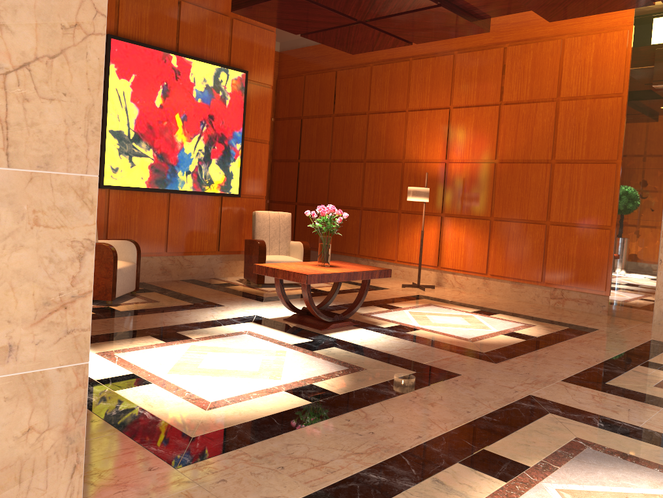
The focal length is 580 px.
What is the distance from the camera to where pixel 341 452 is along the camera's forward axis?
2.73 meters

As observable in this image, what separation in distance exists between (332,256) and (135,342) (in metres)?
6.08

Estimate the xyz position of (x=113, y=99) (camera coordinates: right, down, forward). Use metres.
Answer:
(-2.49, -1.71, 6.55)

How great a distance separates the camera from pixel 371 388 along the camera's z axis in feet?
12.1

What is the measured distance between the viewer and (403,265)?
9.19m

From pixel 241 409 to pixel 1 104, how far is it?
2.08 m

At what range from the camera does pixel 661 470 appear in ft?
9.12

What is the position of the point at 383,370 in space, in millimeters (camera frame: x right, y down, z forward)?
(368, 854, 4111)

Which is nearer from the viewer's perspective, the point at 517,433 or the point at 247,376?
the point at 517,433

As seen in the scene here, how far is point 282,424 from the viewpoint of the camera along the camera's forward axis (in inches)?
119

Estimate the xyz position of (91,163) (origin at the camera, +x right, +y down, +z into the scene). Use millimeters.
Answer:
(-752, -268, 1801)

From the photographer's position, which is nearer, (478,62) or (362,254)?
(478,62)

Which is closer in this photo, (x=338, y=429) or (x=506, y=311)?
(x=338, y=429)

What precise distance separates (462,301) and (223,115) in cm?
397

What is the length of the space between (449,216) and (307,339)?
438cm

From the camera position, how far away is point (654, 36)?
262 inches

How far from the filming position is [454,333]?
17.9 ft

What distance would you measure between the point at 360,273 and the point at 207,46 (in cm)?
400

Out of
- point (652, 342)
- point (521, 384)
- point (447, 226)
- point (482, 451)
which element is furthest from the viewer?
point (447, 226)

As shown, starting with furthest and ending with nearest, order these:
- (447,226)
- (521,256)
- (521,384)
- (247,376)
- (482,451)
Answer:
1. (447,226)
2. (521,256)
3. (521,384)
4. (247,376)
5. (482,451)

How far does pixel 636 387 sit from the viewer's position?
4.12 meters

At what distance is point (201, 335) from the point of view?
4754 mm

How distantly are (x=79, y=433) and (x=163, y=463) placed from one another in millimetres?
718
